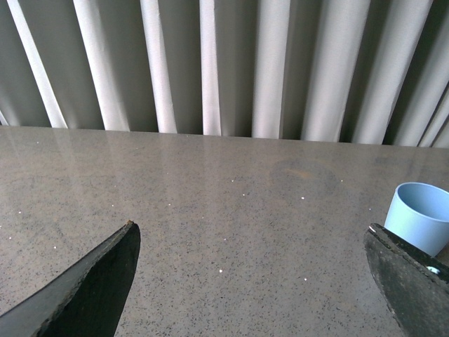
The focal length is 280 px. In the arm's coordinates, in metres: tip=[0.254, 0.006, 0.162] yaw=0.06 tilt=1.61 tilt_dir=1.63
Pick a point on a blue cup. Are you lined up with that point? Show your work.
Blue cup: at (418, 222)
Spot straight below the gripper: below the picture
Gap right in the picture: about 0.228 m
Gap up in the picture: about 0.185 m
Picture right, in the arm's axes = (cos(yaw), sin(yaw)) = (cos(0.06), sin(0.06)) = (0.998, 0.060)
Picture up, in the arm's axes = (-sin(yaw), cos(yaw)) = (-0.060, 0.998)
Move = gap right * picture right + gap up * picture up = 0.228 * (0.998, 0.060) + 0.185 * (-0.060, 0.998) = (0.216, 0.198) m
Goal = tip + move = (0.254, 0.006) + (0.216, 0.198) = (0.470, 0.204) m
Length of the move = sqrt(0.216^2 + 0.198^2) = 0.293 m
Lined up (within 0.02 m)? 0.293 >= 0.02, so no
